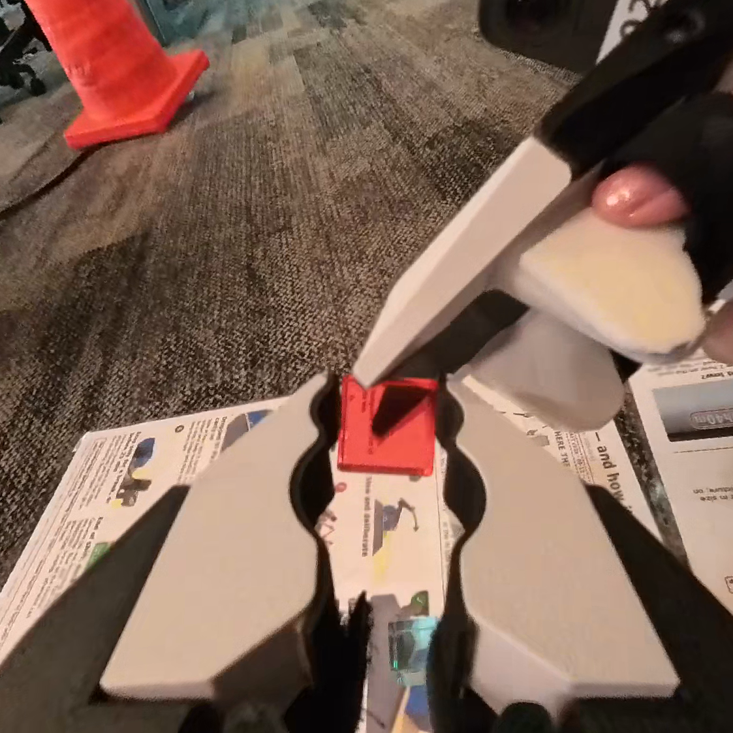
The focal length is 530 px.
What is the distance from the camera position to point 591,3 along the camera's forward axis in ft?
0.614

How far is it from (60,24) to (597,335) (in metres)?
1.475

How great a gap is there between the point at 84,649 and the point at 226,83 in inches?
65.97

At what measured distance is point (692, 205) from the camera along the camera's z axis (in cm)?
11.4

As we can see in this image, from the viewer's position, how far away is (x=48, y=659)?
0.064 m

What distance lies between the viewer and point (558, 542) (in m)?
0.079

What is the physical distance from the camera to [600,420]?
0.527 ft

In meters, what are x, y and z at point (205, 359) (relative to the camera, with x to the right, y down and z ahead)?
(-0.154, -0.003, 0.529)

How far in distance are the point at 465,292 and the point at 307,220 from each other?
0.617 m

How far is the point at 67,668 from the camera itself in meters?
0.063

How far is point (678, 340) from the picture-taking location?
4.26 inches

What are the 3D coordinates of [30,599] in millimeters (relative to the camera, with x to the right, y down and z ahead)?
(-229, 162, 356)

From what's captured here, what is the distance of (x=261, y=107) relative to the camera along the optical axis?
121.4 cm

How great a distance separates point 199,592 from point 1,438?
0.555 meters

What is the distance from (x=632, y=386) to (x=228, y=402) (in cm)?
32.4

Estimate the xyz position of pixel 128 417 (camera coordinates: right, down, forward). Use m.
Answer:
(-0.214, 0.050, 0.490)

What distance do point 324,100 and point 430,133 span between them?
15.11 inches

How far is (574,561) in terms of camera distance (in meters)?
0.075
